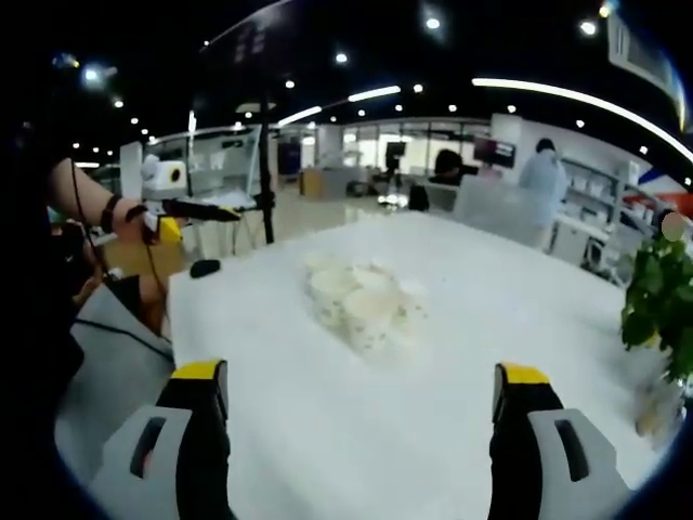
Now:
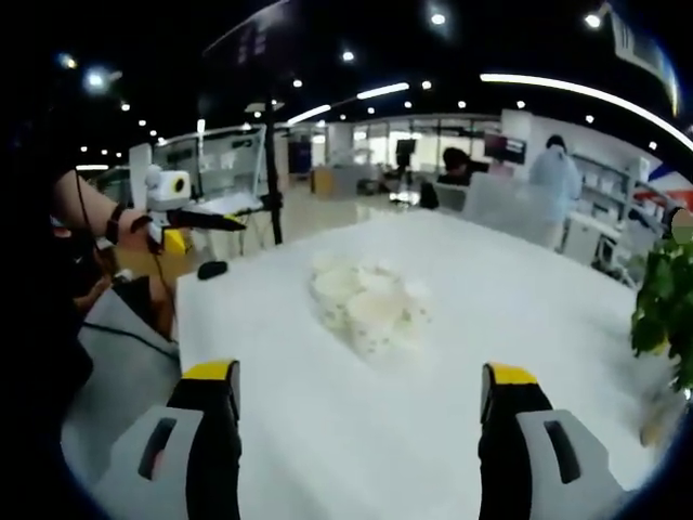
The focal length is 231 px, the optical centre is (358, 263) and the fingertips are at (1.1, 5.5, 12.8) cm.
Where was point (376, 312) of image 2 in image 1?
[373, 308]
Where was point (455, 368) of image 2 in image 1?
[451, 365]
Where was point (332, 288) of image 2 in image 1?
[329, 285]
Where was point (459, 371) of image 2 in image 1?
[456, 368]
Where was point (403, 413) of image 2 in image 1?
[402, 408]
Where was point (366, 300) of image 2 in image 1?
[362, 297]
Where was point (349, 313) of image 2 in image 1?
[345, 310]
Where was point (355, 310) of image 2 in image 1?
[352, 306]
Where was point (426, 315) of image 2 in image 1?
[422, 312]
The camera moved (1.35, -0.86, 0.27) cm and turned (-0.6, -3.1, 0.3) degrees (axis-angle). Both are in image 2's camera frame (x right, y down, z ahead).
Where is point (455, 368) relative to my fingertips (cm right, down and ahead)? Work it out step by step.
In image 1: (451, 365)
Lens distortion: too large to triangulate
Estimated depth ~ 30.2 cm
Right of the camera ~ 14.7 cm
Down from the camera ~ 16.0 cm
From the fingertips = (right, down, depth) - fingertips = (14.7, 16.0, 30.2) - (1.1, 5.5, 12.8) = (13.6, 10.5, 17.4) cm
Between the fingers? no
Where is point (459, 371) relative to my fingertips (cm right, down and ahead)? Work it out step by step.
In image 1: (456, 368)
Lens distortion: too large to triangulate
Estimated depth ~ 29.7 cm
Right of the camera ~ 15.3 cm
Down from the camera ~ 16.2 cm
From the fingertips = (right, down, depth) - fingertips = (15.3, 16.2, 29.7) - (1.1, 5.5, 12.8) = (14.2, 10.7, 16.9) cm
Between the fingers? no
